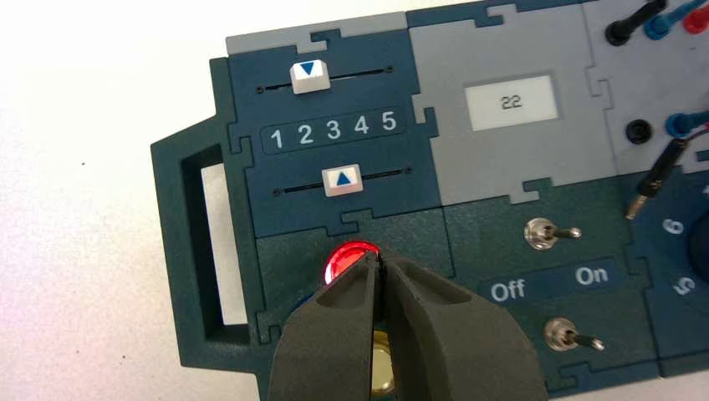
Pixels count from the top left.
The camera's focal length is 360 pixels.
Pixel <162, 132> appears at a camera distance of 27 centimetres.
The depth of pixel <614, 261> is 19 centimetres.
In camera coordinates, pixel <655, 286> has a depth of 19 centimetres.
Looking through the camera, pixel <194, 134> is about 19 centimetres away.
